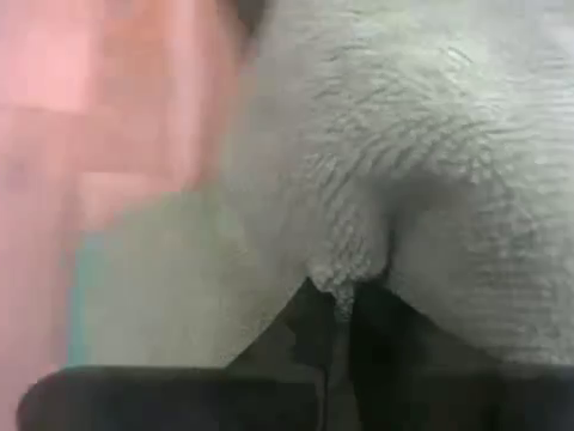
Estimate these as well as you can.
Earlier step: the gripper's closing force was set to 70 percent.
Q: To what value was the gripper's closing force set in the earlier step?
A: The gripper's closing force was set to 70 percent.
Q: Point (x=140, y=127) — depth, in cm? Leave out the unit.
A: 21.0
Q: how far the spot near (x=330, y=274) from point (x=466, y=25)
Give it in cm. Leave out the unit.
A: 6.2
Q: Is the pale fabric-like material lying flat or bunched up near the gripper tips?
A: Bunched up
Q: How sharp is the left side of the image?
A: Blurry and lacking detail
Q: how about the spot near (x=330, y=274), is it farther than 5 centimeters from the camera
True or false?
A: true
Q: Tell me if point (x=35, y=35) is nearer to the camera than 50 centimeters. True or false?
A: true
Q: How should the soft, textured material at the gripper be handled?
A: It should be held gently but securely and moved slowly so that it does not slip or snag.
